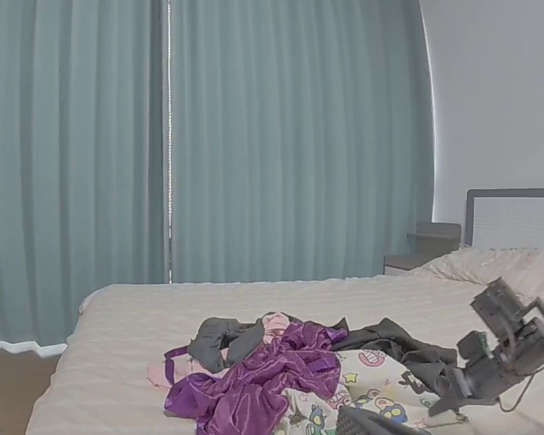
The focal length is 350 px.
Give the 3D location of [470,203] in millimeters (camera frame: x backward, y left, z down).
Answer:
(-2018, -1158, -92)

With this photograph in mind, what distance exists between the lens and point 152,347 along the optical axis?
741 mm

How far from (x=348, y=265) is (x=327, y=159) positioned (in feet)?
1.997

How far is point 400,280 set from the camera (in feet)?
5.514

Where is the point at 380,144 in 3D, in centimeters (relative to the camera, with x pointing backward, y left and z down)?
(-215.6, -65.7, -43.2)

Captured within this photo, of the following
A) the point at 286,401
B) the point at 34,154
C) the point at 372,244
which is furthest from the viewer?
the point at 372,244

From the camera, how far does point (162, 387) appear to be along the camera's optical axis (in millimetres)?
567

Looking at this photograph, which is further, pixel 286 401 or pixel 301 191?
pixel 301 191

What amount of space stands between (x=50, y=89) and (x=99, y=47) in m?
0.328

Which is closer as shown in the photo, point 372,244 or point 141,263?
point 141,263

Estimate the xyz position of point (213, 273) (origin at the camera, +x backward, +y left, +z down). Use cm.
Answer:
(-178.3, 29.4, 28.6)

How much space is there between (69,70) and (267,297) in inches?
56.13

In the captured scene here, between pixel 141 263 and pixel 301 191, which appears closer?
pixel 141 263

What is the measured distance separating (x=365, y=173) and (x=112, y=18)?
1619 mm

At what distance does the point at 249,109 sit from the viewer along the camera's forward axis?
1835 millimetres

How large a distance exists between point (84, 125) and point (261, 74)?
38.03 inches

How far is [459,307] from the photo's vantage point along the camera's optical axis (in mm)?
1224

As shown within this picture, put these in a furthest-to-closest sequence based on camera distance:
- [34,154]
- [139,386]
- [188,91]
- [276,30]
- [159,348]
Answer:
[276,30], [188,91], [34,154], [159,348], [139,386]

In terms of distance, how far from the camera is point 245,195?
183.5cm

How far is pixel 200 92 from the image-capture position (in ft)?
5.696

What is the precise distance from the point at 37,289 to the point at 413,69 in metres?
2.598

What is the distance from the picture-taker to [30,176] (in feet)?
4.722

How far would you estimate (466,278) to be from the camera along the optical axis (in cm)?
160.2
